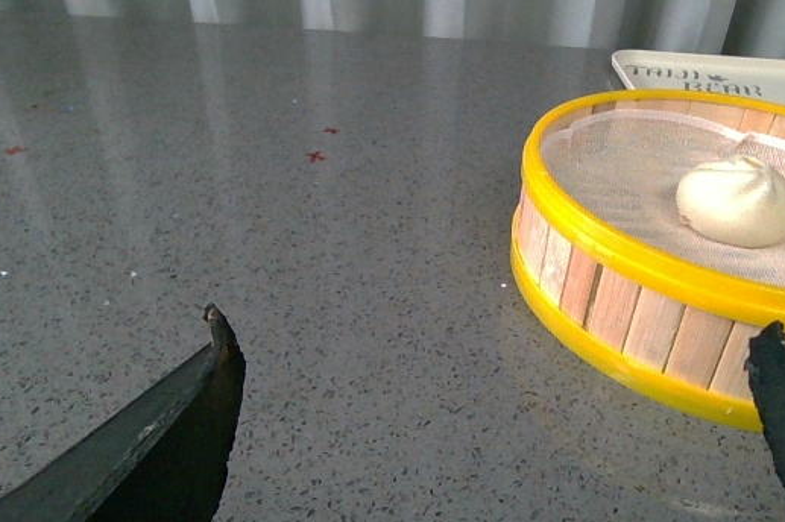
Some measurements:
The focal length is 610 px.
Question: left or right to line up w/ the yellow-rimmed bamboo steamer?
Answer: right

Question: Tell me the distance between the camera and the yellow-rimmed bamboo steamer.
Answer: 23.7 centimetres

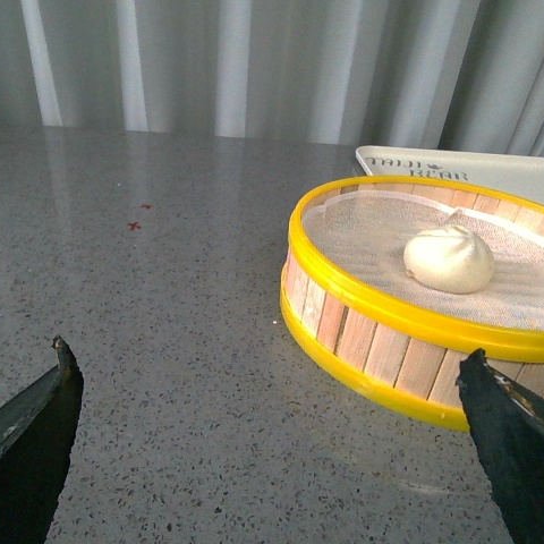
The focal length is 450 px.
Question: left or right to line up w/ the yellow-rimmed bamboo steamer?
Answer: right

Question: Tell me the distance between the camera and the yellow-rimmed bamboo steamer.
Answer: 23.6 centimetres

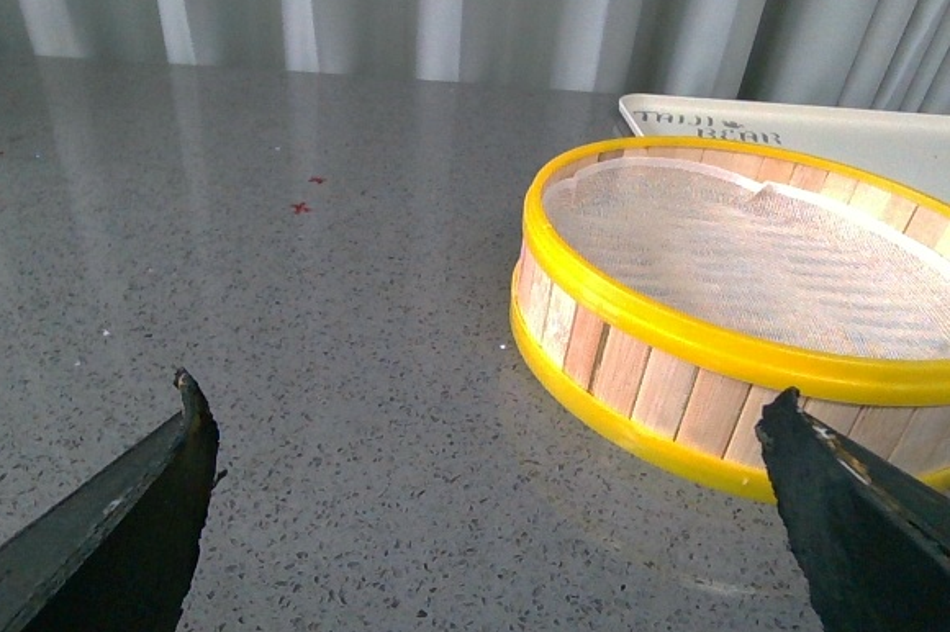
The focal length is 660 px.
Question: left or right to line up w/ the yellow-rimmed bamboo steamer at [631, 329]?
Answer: right

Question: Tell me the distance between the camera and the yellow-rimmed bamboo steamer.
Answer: 24.0 centimetres

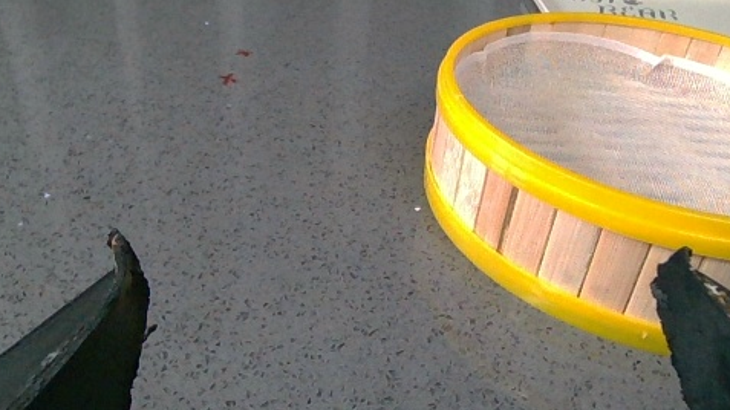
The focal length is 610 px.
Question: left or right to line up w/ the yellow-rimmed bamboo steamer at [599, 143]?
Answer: right

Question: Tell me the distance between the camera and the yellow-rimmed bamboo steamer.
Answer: 32.7 centimetres

